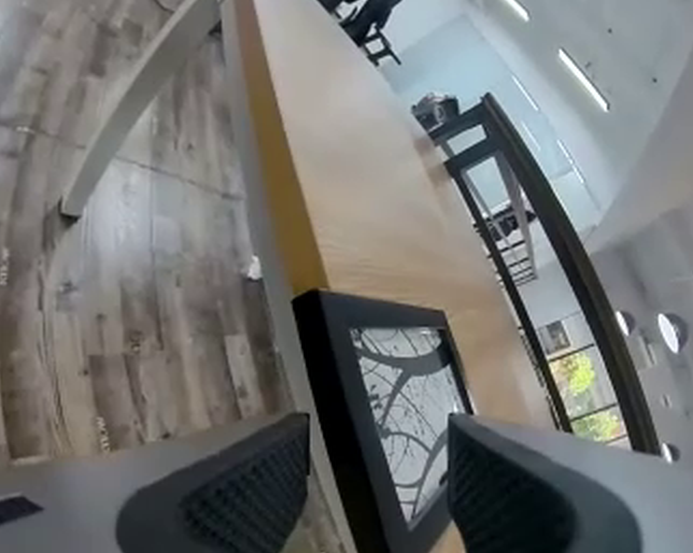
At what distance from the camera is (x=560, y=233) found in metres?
0.875

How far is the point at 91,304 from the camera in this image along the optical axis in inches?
27.24

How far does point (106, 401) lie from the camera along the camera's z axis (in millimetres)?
638

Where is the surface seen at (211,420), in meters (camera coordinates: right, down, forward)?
(-0.377, 0.405, 0.850)

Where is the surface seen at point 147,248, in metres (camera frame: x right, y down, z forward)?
(-0.593, -0.076, 0.891)

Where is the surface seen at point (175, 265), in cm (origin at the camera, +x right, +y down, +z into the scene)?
(-53.2, -2.8, 95.7)

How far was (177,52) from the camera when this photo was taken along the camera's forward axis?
437mm

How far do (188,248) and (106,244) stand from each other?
27.4 cm

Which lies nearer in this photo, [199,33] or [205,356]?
[199,33]

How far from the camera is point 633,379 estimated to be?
72.2cm

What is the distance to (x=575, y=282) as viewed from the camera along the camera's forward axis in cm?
85.2

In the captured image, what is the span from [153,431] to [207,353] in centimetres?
27.9

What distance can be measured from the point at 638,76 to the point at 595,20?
1045mm

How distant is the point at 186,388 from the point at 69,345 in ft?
1.046

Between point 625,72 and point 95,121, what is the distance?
5.826 m

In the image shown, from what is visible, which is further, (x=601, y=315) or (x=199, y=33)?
(x=601, y=315)

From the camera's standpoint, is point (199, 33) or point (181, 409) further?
point (181, 409)

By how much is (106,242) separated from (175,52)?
22.69 inches

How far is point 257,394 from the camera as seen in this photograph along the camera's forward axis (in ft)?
3.333

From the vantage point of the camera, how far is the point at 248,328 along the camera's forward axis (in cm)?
110.5

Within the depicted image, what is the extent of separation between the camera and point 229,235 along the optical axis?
1200 mm
